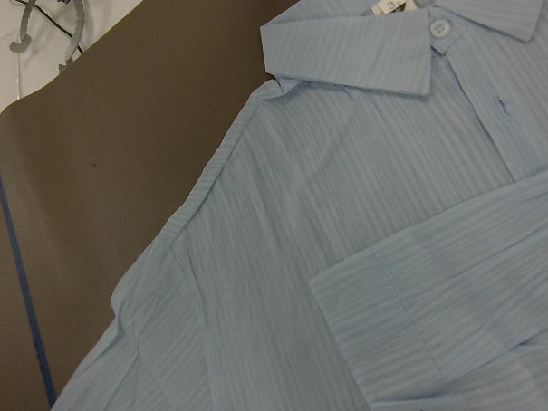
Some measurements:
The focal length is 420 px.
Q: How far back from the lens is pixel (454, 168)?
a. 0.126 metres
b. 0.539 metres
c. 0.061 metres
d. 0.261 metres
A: d.
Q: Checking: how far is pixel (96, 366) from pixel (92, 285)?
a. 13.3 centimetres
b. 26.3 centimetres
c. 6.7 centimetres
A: c.
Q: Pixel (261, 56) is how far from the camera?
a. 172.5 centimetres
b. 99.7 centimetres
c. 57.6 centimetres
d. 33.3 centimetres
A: d.
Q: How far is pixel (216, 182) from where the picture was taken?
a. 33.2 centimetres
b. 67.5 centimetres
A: a.
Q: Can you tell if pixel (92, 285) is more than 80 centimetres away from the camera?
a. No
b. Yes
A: a.
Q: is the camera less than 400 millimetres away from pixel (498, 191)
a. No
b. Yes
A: b.
